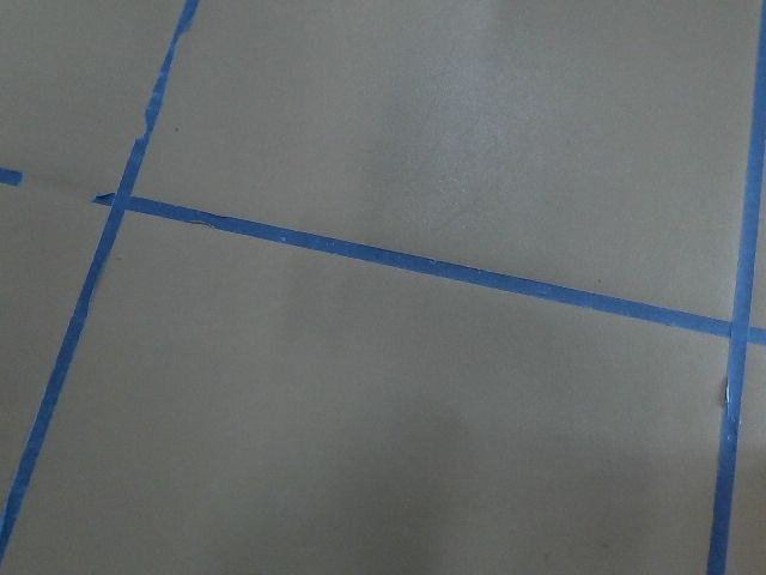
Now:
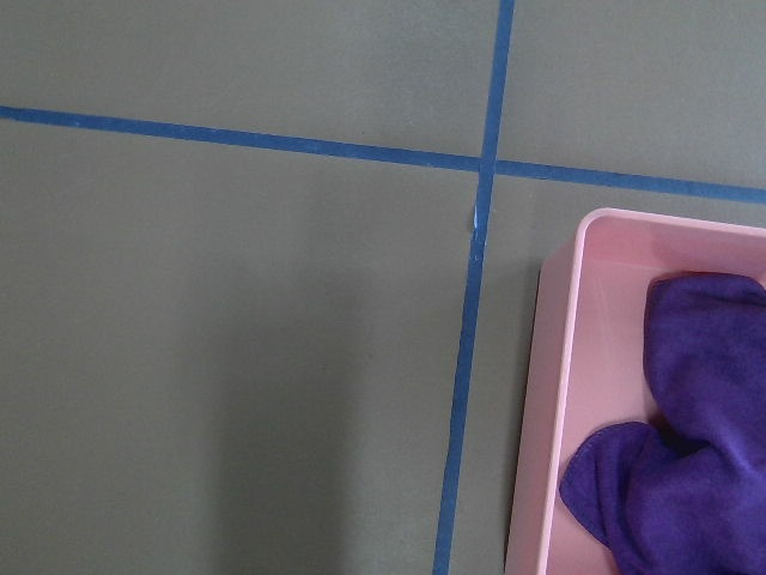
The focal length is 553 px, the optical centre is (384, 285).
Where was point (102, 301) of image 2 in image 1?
[289, 443]
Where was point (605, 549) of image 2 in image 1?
out of view
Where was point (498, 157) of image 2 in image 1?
[752, 324]
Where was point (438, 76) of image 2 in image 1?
[682, 228]
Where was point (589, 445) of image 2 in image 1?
out of view
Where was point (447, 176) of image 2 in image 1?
[693, 339]
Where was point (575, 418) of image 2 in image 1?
out of view
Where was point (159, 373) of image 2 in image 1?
[348, 539]
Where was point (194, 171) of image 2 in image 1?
[407, 305]
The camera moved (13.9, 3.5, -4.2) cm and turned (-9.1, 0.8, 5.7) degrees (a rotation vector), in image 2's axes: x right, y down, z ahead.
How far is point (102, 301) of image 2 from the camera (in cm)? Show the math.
Match in image 1: (289, 443)
Lens distortion: small
With the camera's turn undone = (289, 443) rotated by (9.1, -0.8, -5.7) degrees = (296, 360)
Parallax in x = 296 - 102 = 194 px
Pixels from centre = 296 - 384 = -88 px
Depth = (focal length · move right - pixels from centre · move ahead) / parallax = (553 · 13.9 - (-88) · (-4.2)) / 194 = (7686.7 - 369.6) / 194 = 7317.1 / 194 = 37.7 cm
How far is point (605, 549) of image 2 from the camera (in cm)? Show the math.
Match in image 1: out of view, so can't triangulate
Depth ≈ 35.7 cm
